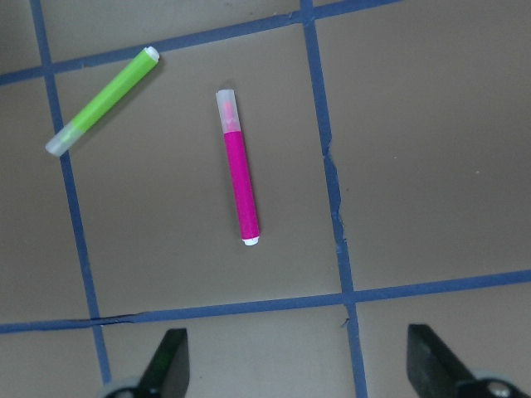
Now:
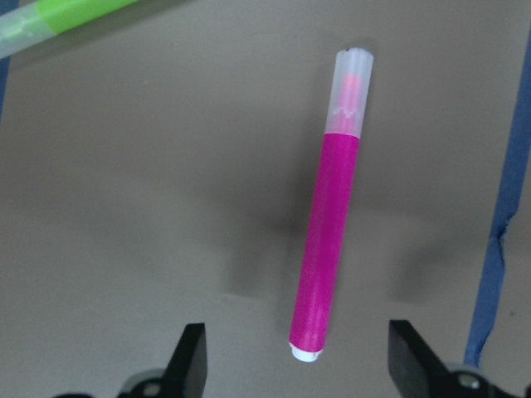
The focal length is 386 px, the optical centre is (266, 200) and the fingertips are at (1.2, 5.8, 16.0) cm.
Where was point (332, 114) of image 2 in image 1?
[222, 124]
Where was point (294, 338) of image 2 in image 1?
[243, 235]
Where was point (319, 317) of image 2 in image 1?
[252, 218]
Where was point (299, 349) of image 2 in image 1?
[247, 239]
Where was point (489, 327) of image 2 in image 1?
[338, 200]
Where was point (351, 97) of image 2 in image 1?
[229, 112]
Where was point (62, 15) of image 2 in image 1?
[86, 121]
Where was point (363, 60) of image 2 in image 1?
[228, 93]
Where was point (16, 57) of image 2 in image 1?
[70, 150]
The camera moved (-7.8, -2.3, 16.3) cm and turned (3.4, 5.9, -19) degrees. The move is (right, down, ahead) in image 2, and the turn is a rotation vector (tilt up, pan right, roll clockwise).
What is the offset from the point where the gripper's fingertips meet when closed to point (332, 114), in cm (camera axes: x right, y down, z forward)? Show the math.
In image 1: (222, 124)
Lens distortion: small
Without the rotation = (222, 124) rotated by (-3.4, -5.9, 19) degrees = (206, 130)
Parallax in x = 206 - 332 = -126 px
Pixels from centre = 206 - 266 = -60 px
Depth = (focal length × move right - pixels from centre × move ahead) / parallax = (386 × (-7.8) - (-60) × 16.3) / (-126) = (-3010.8 - (-978)) / (-126) = -2032.8 / (-126) = 16.1 cm
Right of the camera = (x - centre x) × depth / focal length = (332 - 266) × 16.1 / 386 = 2.8 cm
Down from the camera = (y - centre y) × depth / focal length = (114 - 200) × 16.1 / 386 = -3.6 cm
From the fingertips = (right, down, depth) - fingertips = (2.8, -3.6, 16.1) - (1.2, 5.8, 16.0) = (1.6, -9.4, 0.1) cm
Between the fingers? no
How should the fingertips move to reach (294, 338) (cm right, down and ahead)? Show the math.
In image 1: (243, 235)
Lens distortion: small
Without the rotation = (243, 235) rotated by (-3.4, -5.9, 19) degrees = (189, 242)
Parallax in x = 189 - 294 = -105 px
Pixels from centre = 189 - 266 = -77 px
Depth = (focal length × move right - pixels from centre × move ahead) / parallax = (386 × (-7.8) - (-77) × 16.3) / (-105) = (-3010.8 - (-1255.1)) / (-105) = -1755.7 / (-105) = 16.7 cm
Right of the camera = (x - centre x) × depth / focal length = (294 - 266) × 16.7 / 386 = 1.2 cm
Down from the camera = (y - centre y) × depth / focal length = (338 - 200) × 16.7 / 386 = 6.0 cm
From the fingertips = (right, down, depth) - fingertips = (1.2, 6.0, 16.7) - (1.2, 5.8, 16.0) = (0.0, 0.2, 0.7) cm
Between the fingers? maybe
